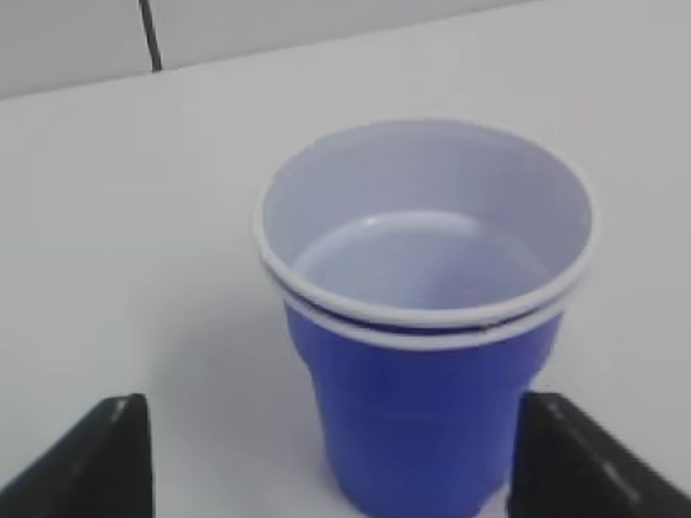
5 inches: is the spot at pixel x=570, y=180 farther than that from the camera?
Yep.
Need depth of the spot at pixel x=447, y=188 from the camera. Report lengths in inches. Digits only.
8.1
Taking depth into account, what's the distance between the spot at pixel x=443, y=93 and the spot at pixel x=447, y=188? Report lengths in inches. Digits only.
6.7
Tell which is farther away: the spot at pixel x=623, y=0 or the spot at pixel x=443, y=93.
spot at pixel x=623, y=0
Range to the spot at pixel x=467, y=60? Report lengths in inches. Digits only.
15.4
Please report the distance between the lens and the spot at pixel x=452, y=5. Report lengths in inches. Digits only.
17.2
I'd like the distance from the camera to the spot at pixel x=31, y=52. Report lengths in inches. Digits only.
15.1
